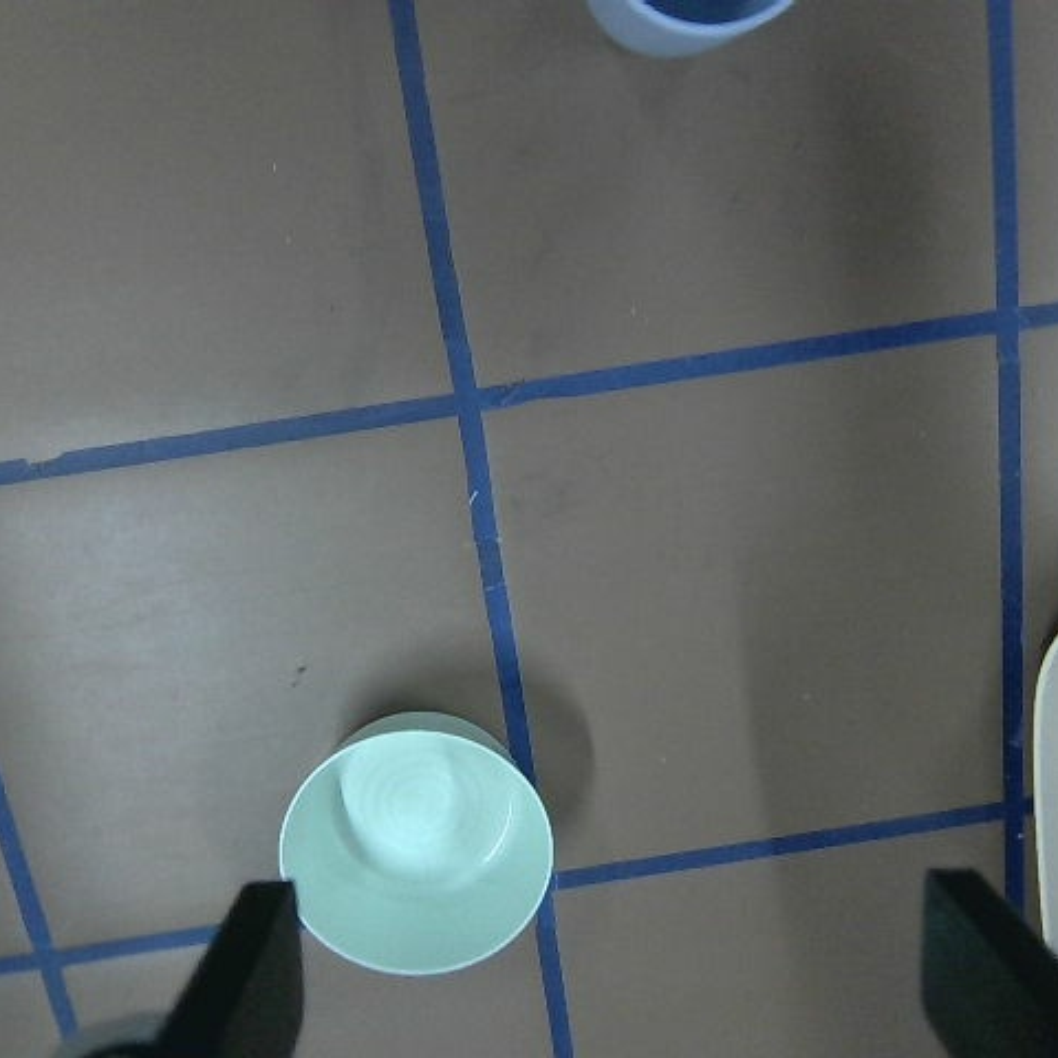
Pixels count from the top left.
<question>What's the minimum gripper opening that fits around the mint-green bowl, in centimetres? A rough figure will do. Don't use digits.</question>
<answer>twelve centimetres</answer>
